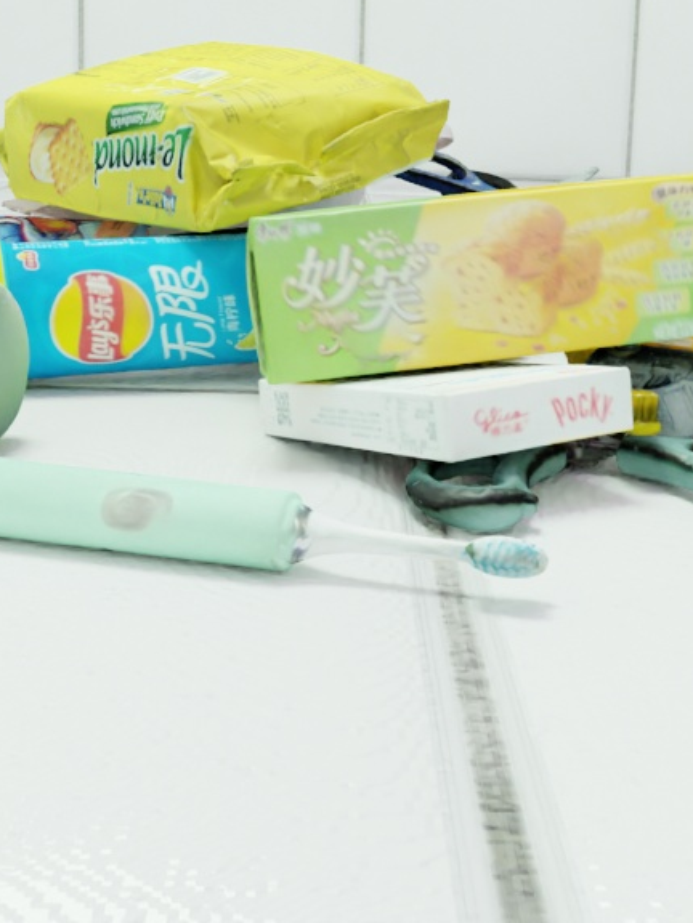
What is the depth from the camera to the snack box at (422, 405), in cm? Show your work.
Opposite edges: (262, 426), (633, 403)
Actual size across the line of sight ≈ 15.1 cm
Size in pixels = sqrt((633 - 262)^2 + (426 - 403)^2) = 372 px
Focal length ≈ 1470 px
Distance from the camera = focal length * actual size / size in pixels = 1470 * 15.1 / 372 = 59.7 cm
